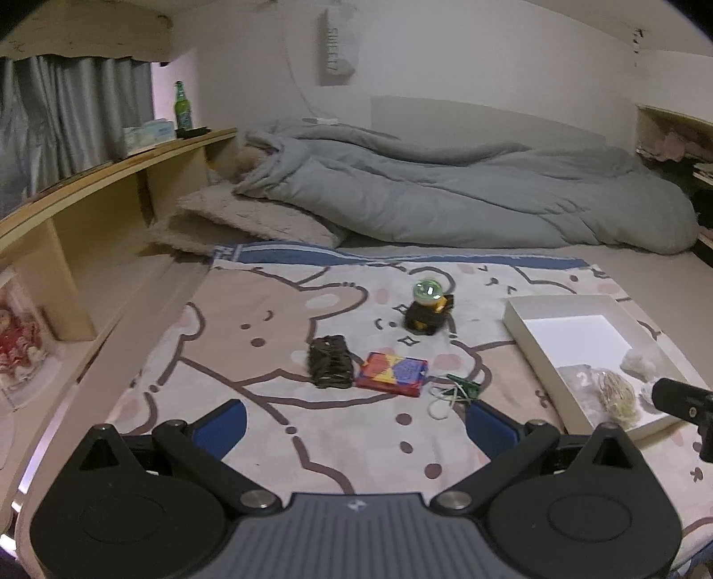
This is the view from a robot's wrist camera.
Question: Estimate the distance from the camera to the fluffy pillow at [250, 223].
Answer: around 736 millimeters

Question: Of the bear-print blanket at [268, 330] and the white shallow box at [526, 339], which has the smaller depth?
Answer: the white shallow box

Question: Can you tell how far the wooden shelf at [89, 209] is from the camera?
Answer: around 670 millimeters

Question: How far from the camera would you say the colourful small box at [392, 373] is?
Answer: around 460 millimeters

Question: how long the colourful small box at [392, 373] is?
Answer: around 95 millimeters

